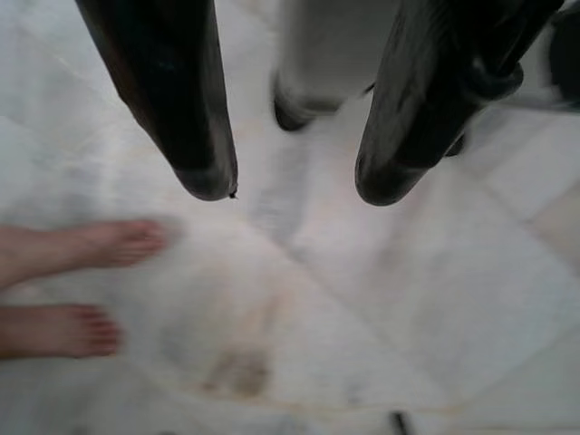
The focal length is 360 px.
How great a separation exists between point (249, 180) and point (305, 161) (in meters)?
0.097

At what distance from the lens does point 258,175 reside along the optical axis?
1.935ft

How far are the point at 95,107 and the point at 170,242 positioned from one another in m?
0.250

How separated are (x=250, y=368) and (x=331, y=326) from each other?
0.156 m

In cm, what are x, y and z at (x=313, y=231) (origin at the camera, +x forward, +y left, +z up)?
(59.6, -3.7, -1.9)

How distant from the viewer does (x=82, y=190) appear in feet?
1.930

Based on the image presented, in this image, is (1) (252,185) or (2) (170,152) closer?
(2) (170,152)

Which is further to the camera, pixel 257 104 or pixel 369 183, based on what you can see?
pixel 257 104

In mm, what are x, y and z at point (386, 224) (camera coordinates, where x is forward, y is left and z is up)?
(600, -159, -7)

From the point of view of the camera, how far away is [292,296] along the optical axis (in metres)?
0.605

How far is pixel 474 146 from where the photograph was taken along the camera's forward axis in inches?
23.44

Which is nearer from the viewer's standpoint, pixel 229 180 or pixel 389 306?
pixel 229 180

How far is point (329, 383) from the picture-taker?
0.616m

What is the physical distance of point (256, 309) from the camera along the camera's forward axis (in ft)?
1.990

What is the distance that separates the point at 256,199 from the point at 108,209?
0.806 feet

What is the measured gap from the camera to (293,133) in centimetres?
58.5

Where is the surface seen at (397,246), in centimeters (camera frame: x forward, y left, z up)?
(60.4, -17.8, -4.5)

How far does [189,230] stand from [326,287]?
0.247m

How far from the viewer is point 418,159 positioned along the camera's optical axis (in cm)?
7.4

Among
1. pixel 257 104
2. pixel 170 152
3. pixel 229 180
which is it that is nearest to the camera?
pixel 170 152

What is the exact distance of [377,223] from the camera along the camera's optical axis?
599mm

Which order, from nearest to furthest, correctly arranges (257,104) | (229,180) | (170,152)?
(170,152) < (229,180) < (257,104)

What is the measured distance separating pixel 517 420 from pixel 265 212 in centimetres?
73.0
